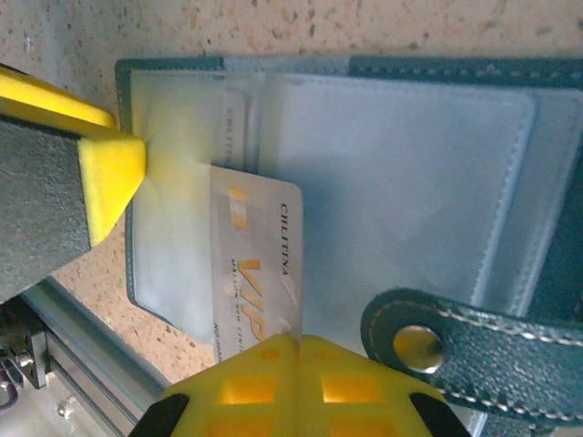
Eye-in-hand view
Query: Taking the spot at (435, 24) as the reference, how far behind it is the spot at (177, 242) in depth?
Result: ~6.6 cm
Query: How far is the spot at (178, 192) from me, looking through this camera?
Result: ~13.3 cm
Query: How far is the spot at (241, 198) from me, looking through this camera?
Result: ~10.7 cm
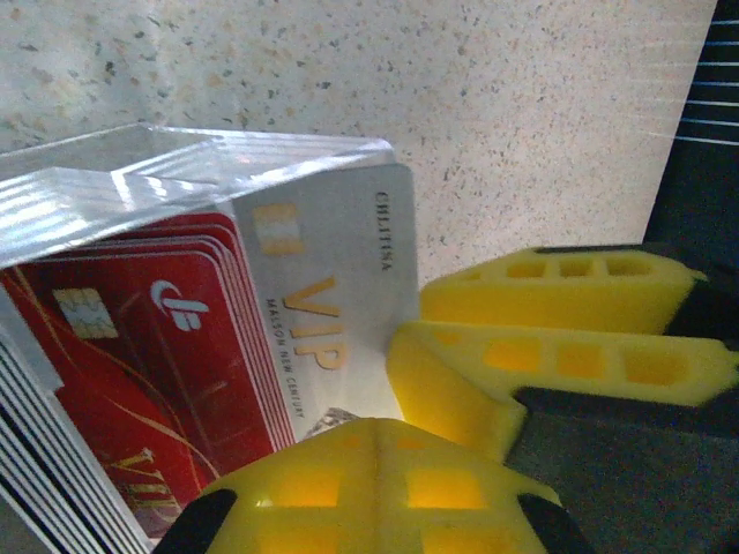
Query: Taking the spot at (522, 344) as the reference, how far behind it is the spot at (707, 173) in depth?
Result: ~39.4 cm
Query: How far is the spot at (98, 272) from me, looking through this camera?
Result: ~7.3 cm
Query: How far is the spot at (719, 281) from me, looking through this camera?
Result: ~10.0 cm
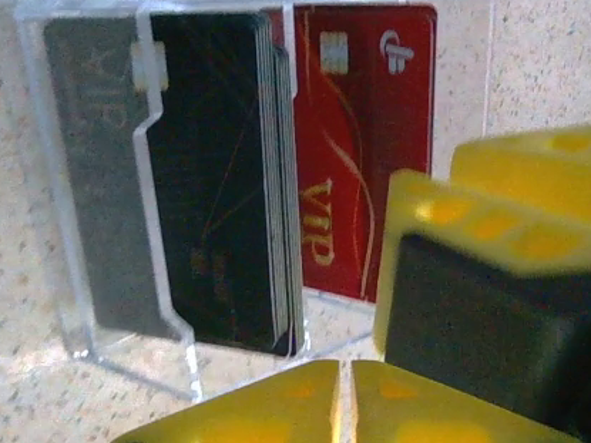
Query: How far is the spot at (322, 281) from me, looking through this camera?
Result: ~18.1 cm
Query: How far is the spot at (190, 70) from me, looking through this camera?
Result: ~12.9 cm
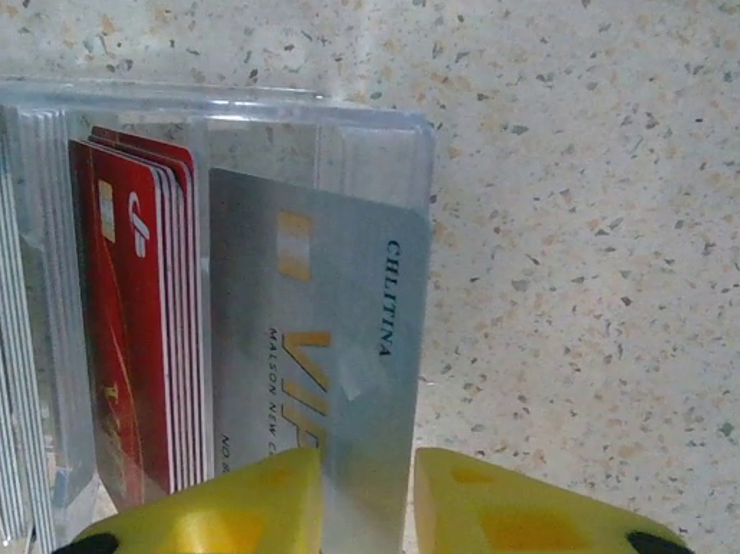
Query: How far is the spot at (641, 484) from me, looking through this camera?
Result: ~16.3 cm
Query: How far is the spot at (290, 300) from me, looking through this camera?
Result: ~9.6 cm
